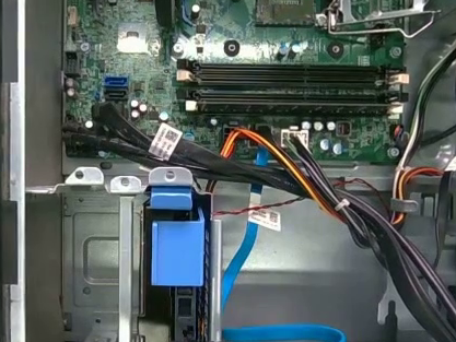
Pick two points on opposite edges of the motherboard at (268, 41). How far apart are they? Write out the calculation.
Physical size ≈ 24.4 cm
Opposite edges: (67, 37), (404, 45)
Apparent size = sqrt((404 - 67)^2 + (45 - 37)^2) = 337 px
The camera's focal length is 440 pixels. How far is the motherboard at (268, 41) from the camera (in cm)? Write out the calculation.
Depth = focal length * physical size / apparent size = 440 * 24.4 / 337 = 31.9 cm
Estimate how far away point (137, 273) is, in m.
0.18
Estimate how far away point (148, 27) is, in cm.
31.2
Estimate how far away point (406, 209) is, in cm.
28.7
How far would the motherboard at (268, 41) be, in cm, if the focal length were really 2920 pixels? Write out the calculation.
Depth = focal length * physical size / apparent size = 2920 * 24.4 / 337 = 211.4 cm
